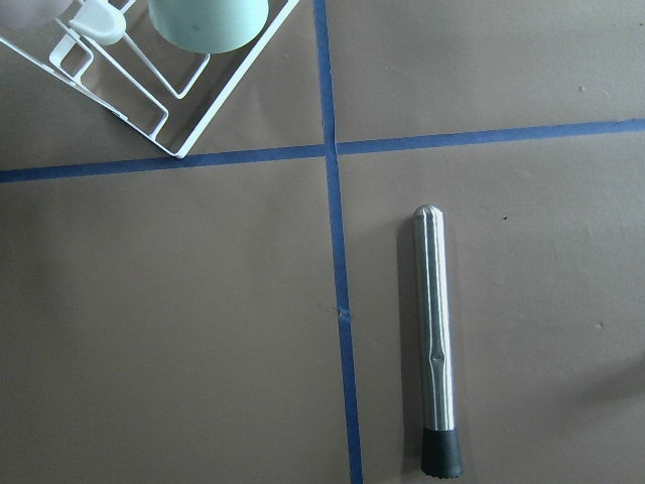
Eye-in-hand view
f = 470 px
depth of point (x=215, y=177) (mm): 381
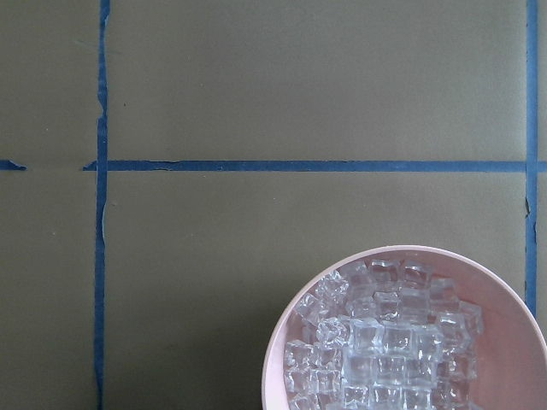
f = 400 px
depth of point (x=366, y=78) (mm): 370
